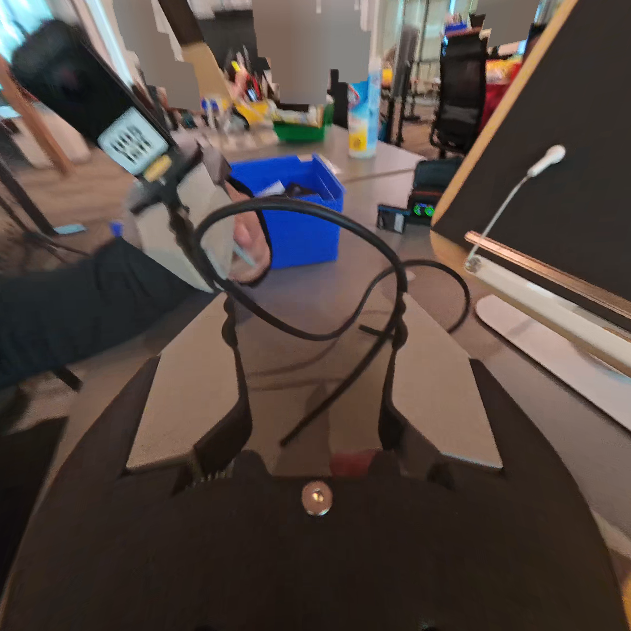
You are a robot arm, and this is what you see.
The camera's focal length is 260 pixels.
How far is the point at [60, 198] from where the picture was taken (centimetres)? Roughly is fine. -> That's 322 centimetres.
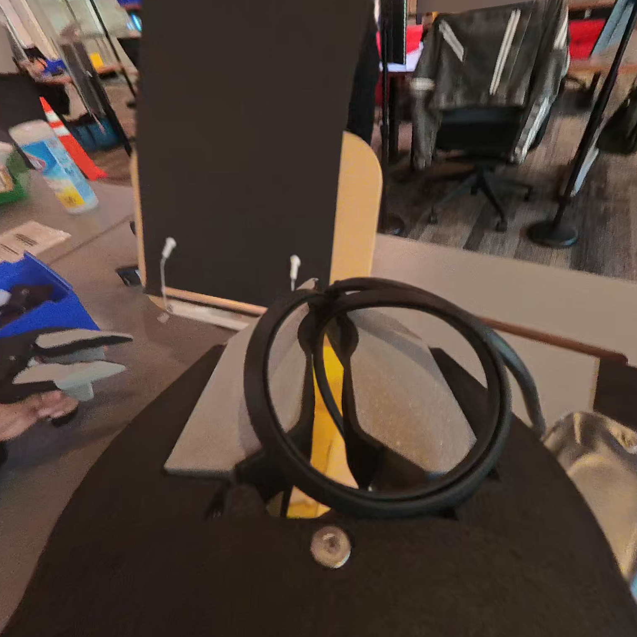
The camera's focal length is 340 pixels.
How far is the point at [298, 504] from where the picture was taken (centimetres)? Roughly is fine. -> That's 35 centimetres.
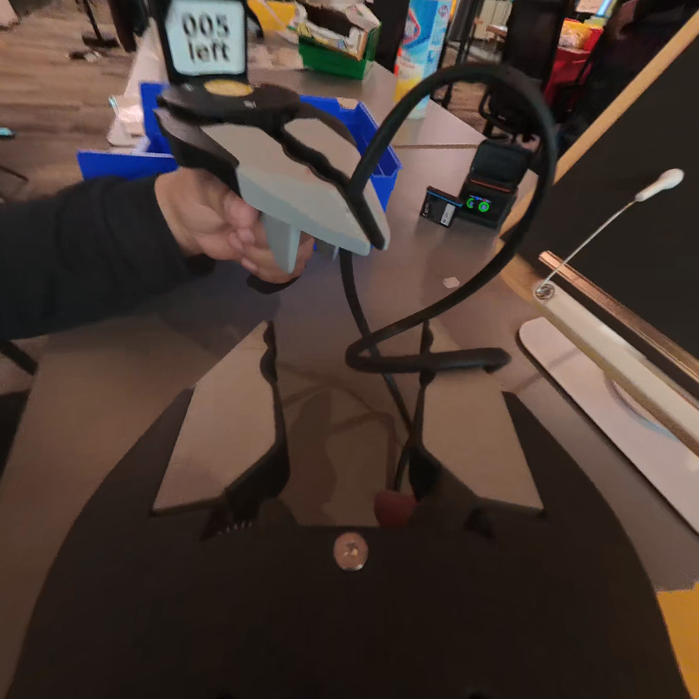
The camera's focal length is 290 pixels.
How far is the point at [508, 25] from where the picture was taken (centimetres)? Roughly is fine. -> That's 186 centimetres.
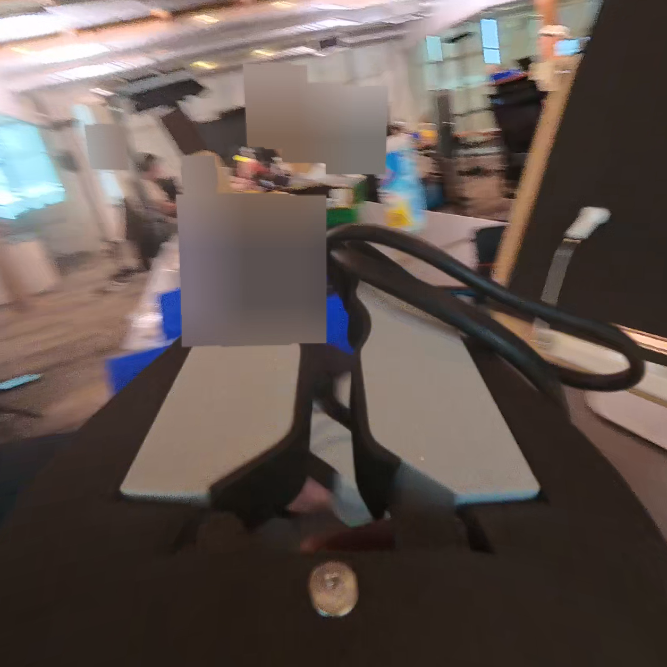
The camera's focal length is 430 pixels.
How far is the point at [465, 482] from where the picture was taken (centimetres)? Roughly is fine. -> That's 7 centimetres.
